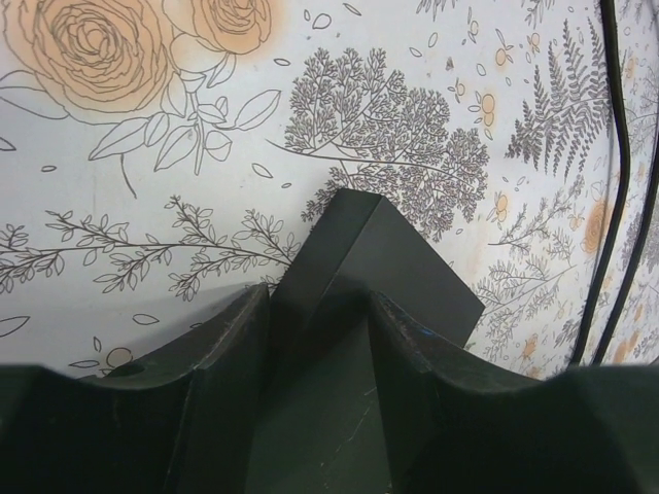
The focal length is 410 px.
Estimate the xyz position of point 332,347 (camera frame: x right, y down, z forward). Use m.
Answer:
(0.004, 0.037, 0.157)

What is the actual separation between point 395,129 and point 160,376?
0.464 ft

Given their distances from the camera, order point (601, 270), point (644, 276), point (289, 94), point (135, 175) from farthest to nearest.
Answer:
1. point (644, 276)
2. point (601, 270)
3. point (289, 94)
4. point (135, 175)

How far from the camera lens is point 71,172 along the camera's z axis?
0.108m

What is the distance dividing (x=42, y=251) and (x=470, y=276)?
0.677 feet

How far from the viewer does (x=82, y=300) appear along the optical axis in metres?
0.117

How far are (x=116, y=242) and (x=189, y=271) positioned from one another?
25 mm

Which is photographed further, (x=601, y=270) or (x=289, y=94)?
(x=601, y=270)

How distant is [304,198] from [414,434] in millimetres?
96

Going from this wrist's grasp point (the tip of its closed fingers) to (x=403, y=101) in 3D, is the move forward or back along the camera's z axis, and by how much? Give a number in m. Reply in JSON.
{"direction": "forward", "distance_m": 0.024}

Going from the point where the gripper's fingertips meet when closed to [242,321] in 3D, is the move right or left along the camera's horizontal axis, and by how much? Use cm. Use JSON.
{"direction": "left", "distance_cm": 2.0}

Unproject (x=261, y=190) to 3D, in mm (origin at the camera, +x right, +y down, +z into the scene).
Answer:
(-21, -21, 143)

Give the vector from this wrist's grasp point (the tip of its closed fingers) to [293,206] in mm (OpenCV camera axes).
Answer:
(-9, -35, 3)

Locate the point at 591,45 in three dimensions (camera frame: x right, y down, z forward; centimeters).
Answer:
(17.5, -13.2, 25.8)

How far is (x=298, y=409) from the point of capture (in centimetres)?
15.5

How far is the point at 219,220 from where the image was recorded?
0.136 meters

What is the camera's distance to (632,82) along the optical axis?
1.011 feet

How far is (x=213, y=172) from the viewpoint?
0.431ft

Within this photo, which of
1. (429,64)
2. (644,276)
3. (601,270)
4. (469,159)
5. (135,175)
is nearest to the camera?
(135,175)

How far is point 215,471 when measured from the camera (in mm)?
84

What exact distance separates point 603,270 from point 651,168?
0.372 feet

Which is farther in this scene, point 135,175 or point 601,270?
point 601,270

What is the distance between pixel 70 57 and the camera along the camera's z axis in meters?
0.102

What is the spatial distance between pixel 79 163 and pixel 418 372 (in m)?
0.102

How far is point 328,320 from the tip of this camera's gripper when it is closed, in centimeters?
1.0

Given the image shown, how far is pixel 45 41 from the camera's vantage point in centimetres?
9.9

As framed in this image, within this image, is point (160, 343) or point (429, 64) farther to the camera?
point (429, 64)
